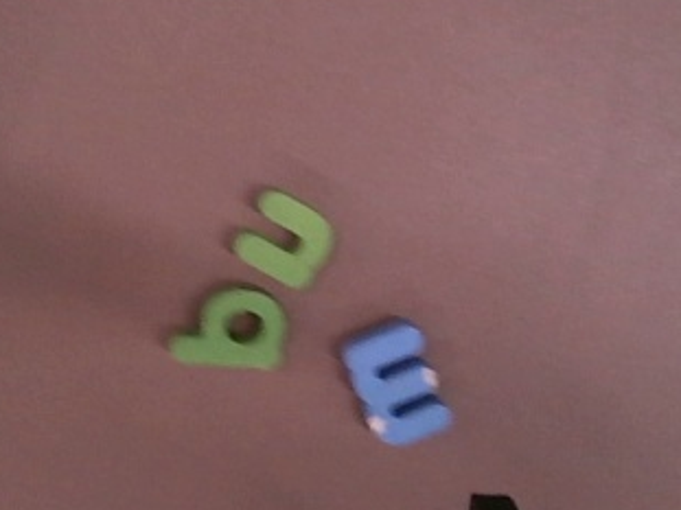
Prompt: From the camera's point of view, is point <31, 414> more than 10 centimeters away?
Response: Yep

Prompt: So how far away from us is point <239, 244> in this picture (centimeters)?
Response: 24.4

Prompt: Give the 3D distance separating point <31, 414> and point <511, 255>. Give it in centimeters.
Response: 15.5

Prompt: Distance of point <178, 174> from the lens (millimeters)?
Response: 244

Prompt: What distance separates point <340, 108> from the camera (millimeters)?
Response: 247

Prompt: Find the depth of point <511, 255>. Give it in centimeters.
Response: 26.7

